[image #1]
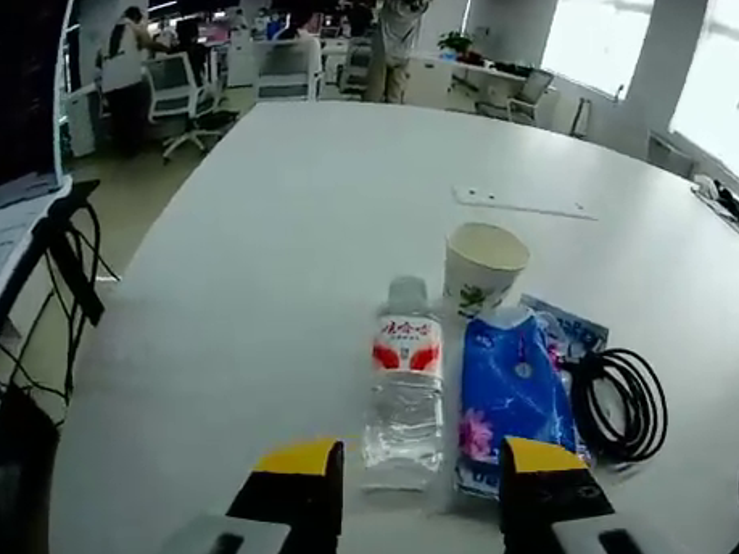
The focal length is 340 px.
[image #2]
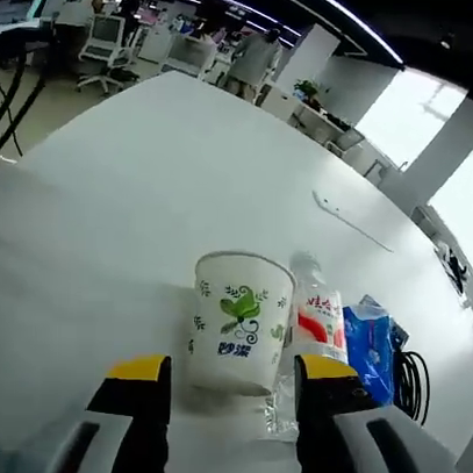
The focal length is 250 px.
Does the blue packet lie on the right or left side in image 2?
Right
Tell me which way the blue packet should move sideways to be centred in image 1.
Left
